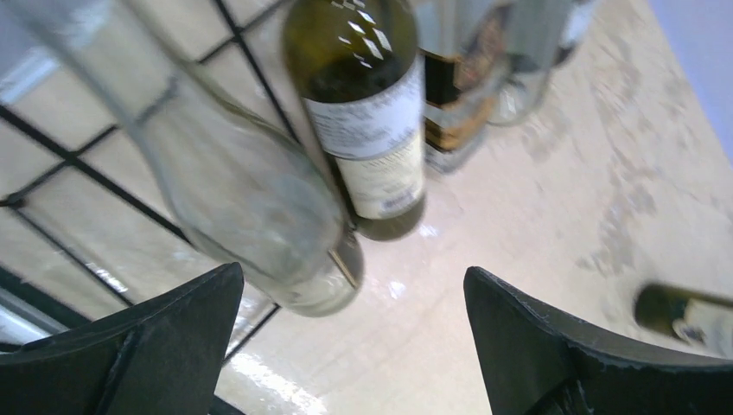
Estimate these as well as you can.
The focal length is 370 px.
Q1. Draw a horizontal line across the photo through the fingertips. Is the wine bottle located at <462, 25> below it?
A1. nope

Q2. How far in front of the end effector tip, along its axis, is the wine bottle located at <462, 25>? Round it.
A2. 14 cm

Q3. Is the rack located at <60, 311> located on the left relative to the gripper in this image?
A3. yep

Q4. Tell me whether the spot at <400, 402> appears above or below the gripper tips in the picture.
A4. below

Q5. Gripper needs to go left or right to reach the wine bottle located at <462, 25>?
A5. right

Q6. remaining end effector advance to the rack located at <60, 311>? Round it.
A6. 5 cm

